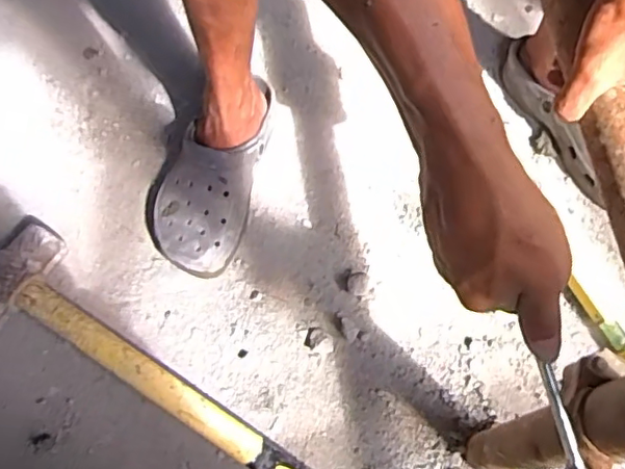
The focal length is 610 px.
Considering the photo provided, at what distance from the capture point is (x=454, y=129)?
27.1cm

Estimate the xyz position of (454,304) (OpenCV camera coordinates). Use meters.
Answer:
(0.179, 0.088, 0.749)

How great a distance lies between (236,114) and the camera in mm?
736

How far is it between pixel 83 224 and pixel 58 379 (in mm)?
199

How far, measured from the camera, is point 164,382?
0.689m

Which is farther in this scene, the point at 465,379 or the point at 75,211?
the point at 75,211

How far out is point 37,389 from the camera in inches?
28.55

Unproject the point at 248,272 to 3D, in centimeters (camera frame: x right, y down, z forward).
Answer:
(-8.0, 5.0, 77.3)

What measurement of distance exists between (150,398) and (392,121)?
0.480 m

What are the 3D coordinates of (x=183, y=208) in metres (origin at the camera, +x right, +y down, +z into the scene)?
(-0.155, -0.030, 0.755)

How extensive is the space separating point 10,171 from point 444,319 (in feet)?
1.960

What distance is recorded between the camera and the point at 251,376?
719mm

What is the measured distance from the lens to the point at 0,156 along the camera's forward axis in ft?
2.773

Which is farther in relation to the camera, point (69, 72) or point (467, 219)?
point (69, 72)

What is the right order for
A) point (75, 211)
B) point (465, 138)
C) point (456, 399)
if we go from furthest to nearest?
1. point (75, 211)
2. point (456, 399)
3. point (465, 138)

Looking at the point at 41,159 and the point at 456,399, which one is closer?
the point at 456,399

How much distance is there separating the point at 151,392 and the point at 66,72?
476 millimetres

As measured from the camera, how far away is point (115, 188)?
822 mm

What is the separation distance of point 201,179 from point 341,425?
0.339m

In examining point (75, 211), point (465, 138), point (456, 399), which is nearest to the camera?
point (465, 138)

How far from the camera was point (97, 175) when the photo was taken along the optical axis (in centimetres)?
83.0

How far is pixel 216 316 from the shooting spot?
29.69 inches

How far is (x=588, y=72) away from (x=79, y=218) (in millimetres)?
627
